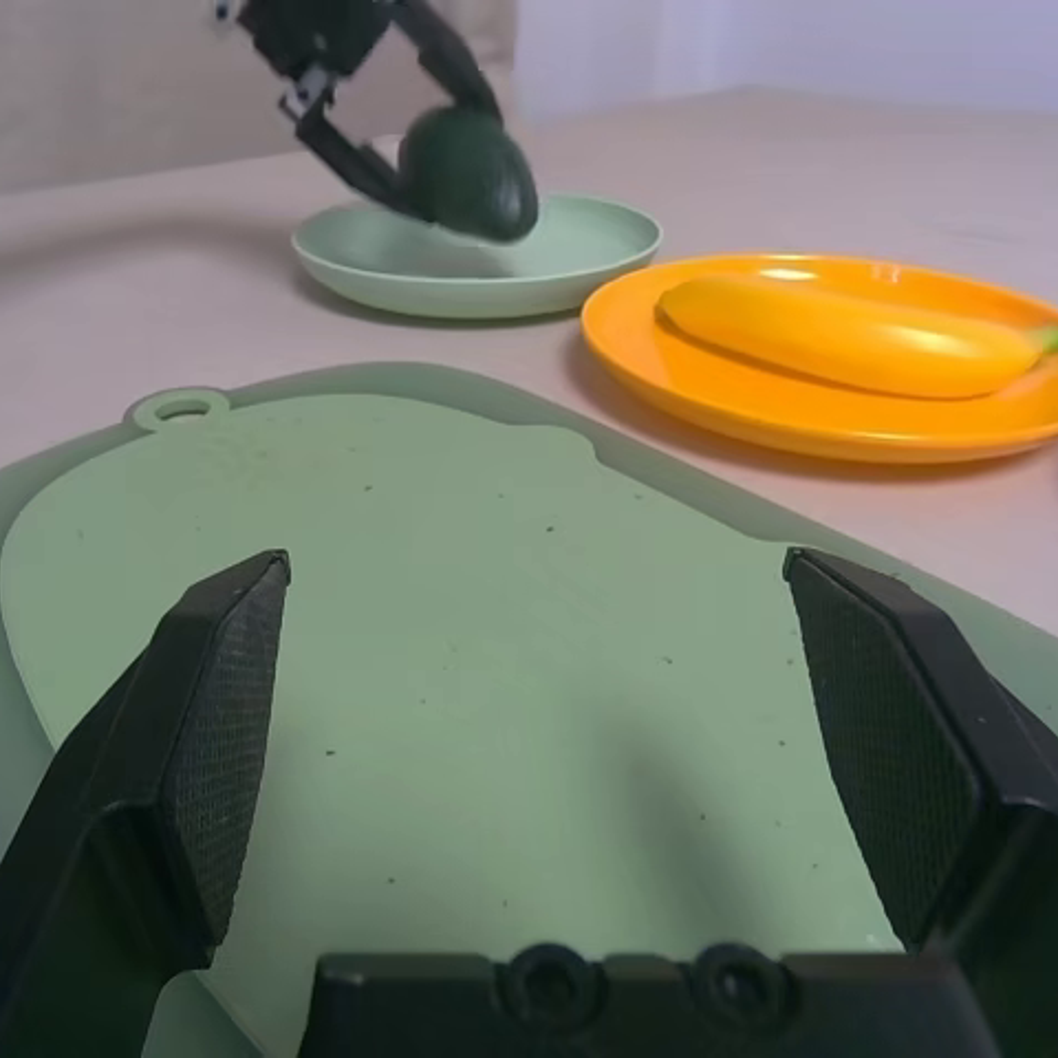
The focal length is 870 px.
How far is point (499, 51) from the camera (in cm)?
113.3
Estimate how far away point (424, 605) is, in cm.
23.3
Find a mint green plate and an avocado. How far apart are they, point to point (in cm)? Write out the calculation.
Mint green plate: pixel (406, 254), depth ≈ 47.1 cm
Avocado: pixel (466, 175), depth ≈ 40.0 cm
Offset across the image ≈ 3.6 cm
Depth offset = 47.1 - 40.0 = 7.1 cm
Distance = sqrt(offset across the image^2 + depth offset^2) = sqrt(3.6^2 + 7.1^2) = 8.0 cm
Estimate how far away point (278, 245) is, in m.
0.51
